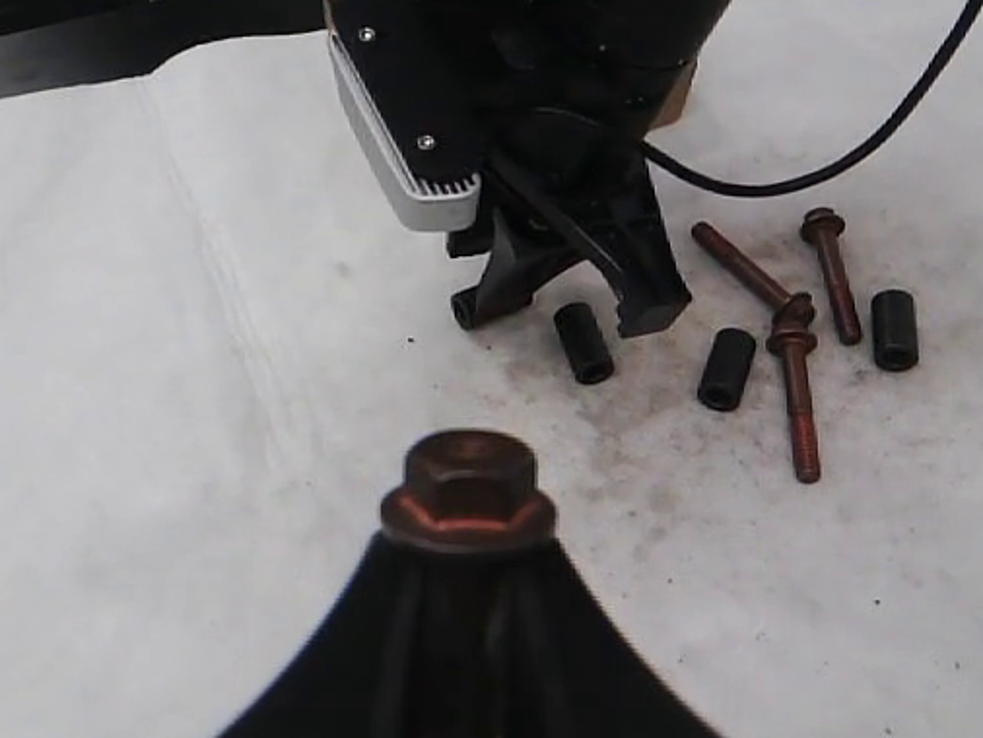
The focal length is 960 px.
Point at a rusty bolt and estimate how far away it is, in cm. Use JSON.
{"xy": [469, 498], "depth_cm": 10.3}
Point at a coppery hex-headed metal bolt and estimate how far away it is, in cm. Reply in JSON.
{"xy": [822, 222], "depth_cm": 45.9}
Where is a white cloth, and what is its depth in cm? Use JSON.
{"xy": [144, 346], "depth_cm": 42.1}
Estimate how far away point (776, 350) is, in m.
0.42
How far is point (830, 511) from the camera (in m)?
0.37
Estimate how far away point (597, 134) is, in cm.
30.2
